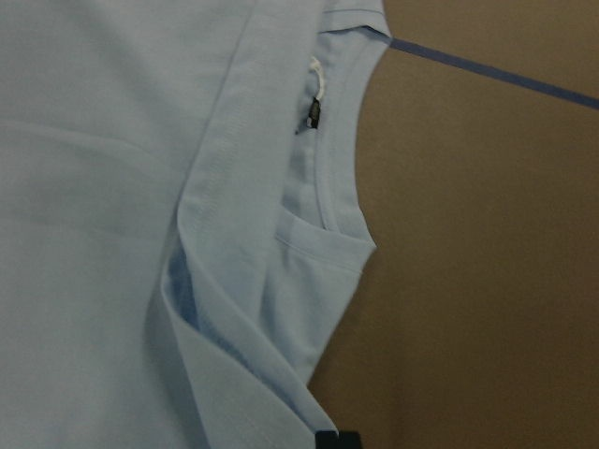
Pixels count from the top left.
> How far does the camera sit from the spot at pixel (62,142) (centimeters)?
about 23.8 cm
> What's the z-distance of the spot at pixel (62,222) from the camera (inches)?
about 8.8 in
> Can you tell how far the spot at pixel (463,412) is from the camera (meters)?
about 0.227 m
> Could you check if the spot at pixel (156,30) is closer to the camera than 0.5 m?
yes
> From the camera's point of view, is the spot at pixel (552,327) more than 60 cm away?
no
